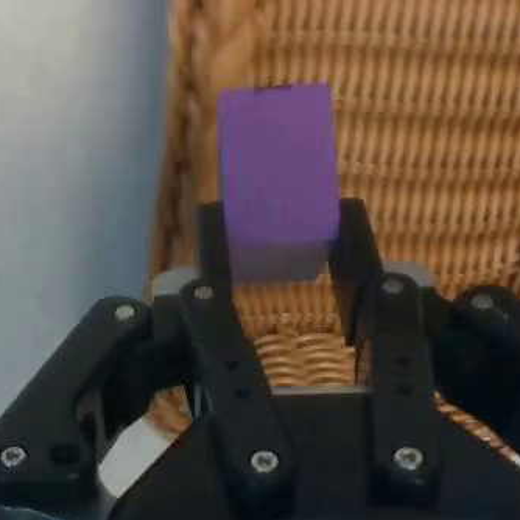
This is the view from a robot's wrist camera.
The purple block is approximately 0.026 meters in width.
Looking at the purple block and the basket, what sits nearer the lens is the purple block.
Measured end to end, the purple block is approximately 0.044 meters.
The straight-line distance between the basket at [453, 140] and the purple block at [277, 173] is 0.196 meters.
